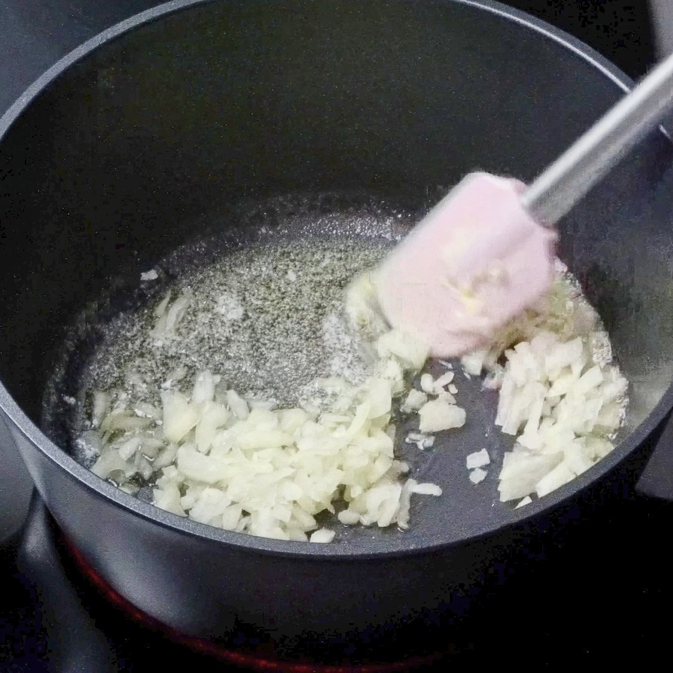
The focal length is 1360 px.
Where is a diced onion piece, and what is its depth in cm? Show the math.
Location: (177, 415)
Edge pixels: (175, 390), (179, 440)
Apparent span = sqrt((179 - 175)**2 + (440 - 390)**2) = 50 px
Physical span ~ 1.6 cm
Depth = focal length * physical span / apparent span = 1360 * 1.6 / 50 = 43.5 cm
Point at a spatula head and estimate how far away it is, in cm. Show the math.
Location: (467, 267)
Edge pixels: (405, 330), (523, 185)
Apparent span = sqrt((523 - 405)**2 + (330 - 185)**2) = 187 px
Physical span ~ 5.8 cm
Depth = focal length * physical span / apparent span = 1360 * 5.8 / 187 = 42.2 cm
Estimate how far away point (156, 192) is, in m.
0.48
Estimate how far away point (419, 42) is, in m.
0.45
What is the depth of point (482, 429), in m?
0.45
